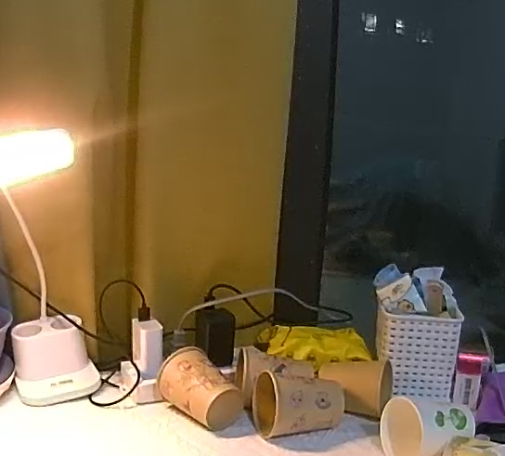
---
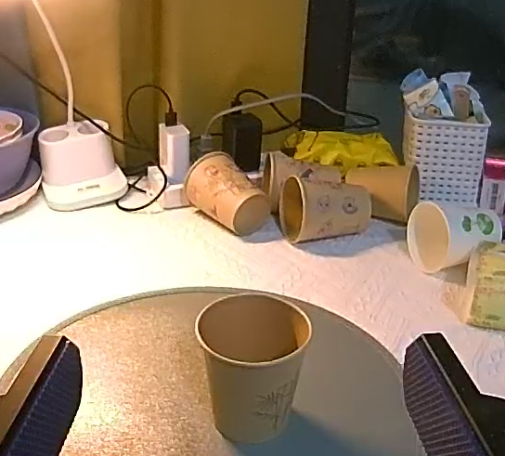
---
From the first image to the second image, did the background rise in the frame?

Yes

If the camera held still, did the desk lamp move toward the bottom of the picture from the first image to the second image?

No

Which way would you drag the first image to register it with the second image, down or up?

Up

